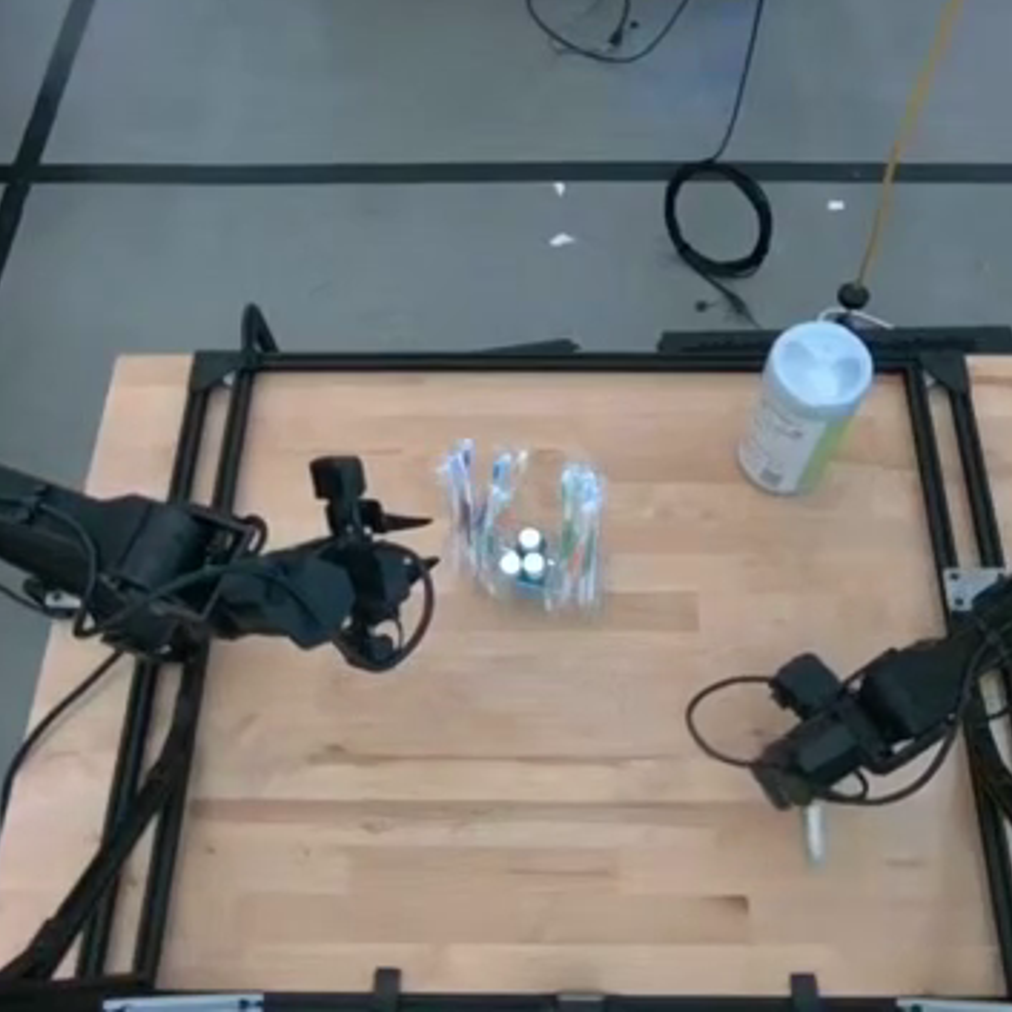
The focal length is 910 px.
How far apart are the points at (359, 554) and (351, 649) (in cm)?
12.5
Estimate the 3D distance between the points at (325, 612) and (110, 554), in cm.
15.5
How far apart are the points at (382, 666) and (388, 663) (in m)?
0.005
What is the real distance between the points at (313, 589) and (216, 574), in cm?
7.4
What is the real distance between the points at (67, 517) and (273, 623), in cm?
17.9
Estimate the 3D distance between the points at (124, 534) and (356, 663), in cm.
21.8
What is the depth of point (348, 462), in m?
0.722
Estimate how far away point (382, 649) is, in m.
0.754
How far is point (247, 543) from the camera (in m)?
0.655
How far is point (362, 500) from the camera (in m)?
0.730
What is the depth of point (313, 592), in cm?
62.7
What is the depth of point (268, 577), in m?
0.608
